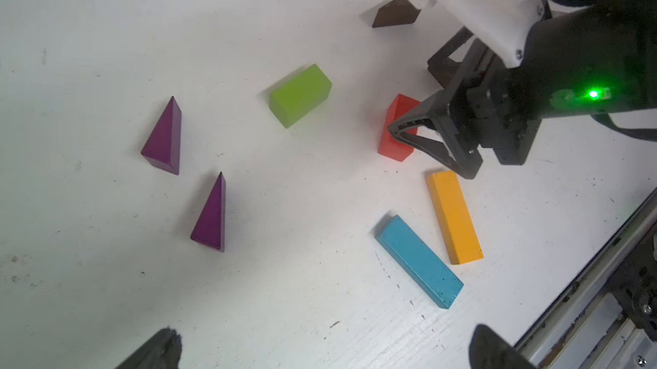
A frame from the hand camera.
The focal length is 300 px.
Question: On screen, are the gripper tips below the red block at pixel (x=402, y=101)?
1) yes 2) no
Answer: 1) yes

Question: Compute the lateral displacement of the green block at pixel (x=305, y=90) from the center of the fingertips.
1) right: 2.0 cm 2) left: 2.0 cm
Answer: 2) left: 2.0 cm

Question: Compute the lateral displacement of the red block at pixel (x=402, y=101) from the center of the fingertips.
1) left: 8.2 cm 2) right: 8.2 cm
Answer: 2) right: 8.2 cm

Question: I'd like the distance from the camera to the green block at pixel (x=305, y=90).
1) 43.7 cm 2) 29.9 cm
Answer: 2) 29.9 cm

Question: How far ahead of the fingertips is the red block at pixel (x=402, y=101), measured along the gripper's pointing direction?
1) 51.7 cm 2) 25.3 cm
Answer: 2) 25.3 cm

